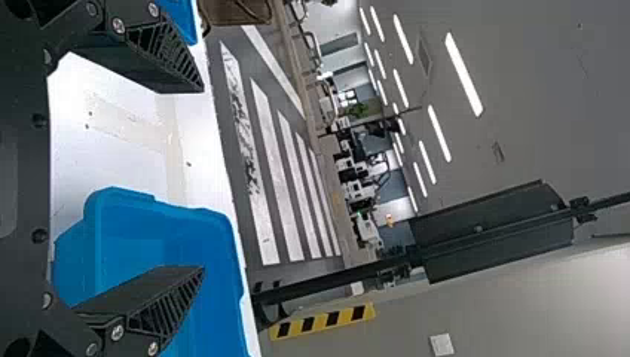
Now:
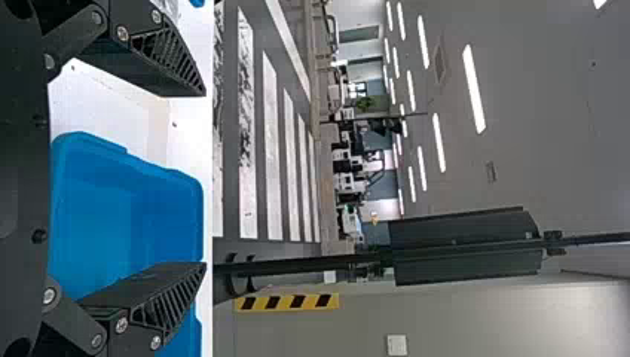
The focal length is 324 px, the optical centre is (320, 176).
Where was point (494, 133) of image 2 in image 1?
[492, 112]
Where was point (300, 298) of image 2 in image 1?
[335, 314]
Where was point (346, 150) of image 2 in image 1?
[349, 159]
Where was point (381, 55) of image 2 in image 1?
[364, 60]
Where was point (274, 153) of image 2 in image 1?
[280, 176]
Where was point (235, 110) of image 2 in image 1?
[235, 140]
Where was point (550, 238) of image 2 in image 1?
[577, 206]
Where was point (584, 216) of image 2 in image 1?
[603, 177]
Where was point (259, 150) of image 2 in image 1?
[265, 175]
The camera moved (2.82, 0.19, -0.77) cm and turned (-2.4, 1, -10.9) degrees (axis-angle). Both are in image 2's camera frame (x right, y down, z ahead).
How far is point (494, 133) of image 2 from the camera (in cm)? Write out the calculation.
Match in image 1: (492, 112)
Lens distortion: small
Without the rotation = (492, 112) rotated by (2.4, -1, 10.9) degrees = (496, 132)
Disparity in x = 496 - 494 = 2 px, too small to triangulate
Depth by eye ≈ 408.8 cm
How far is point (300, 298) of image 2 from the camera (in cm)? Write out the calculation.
Match in image 1: (335, 314)
Lens distortion: small
Without the rotation = (335, 314) rotated by (2.4, -1, 10.9) degrees = (305, 298)
Disparity in x = 305 - 300 = 5 px, too small to triangulate
Depth by eye ≈ 237.1 cm
